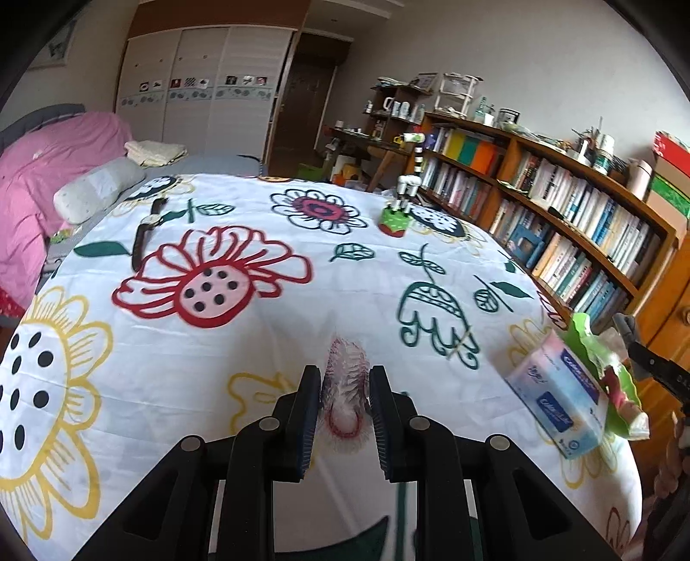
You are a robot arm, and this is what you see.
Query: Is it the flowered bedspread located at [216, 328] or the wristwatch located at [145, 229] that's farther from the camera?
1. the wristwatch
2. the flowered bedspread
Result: 1
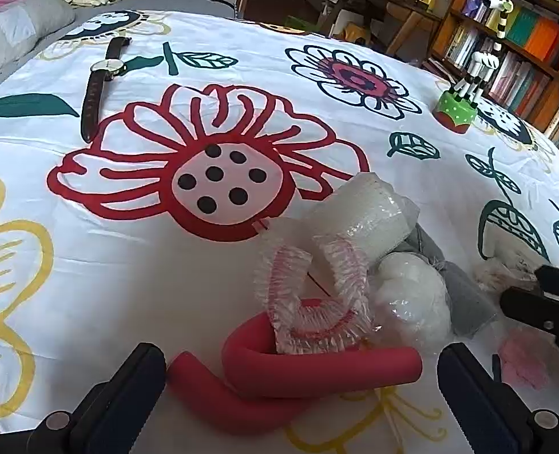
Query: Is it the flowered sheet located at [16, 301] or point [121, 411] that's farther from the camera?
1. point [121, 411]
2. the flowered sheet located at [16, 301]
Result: 2
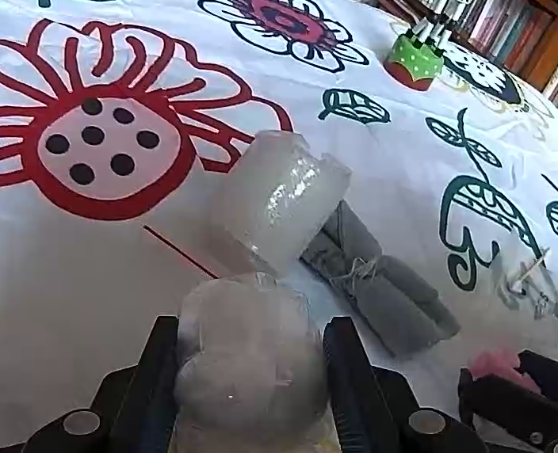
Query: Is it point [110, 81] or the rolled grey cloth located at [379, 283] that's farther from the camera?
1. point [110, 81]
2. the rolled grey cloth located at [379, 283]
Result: 1
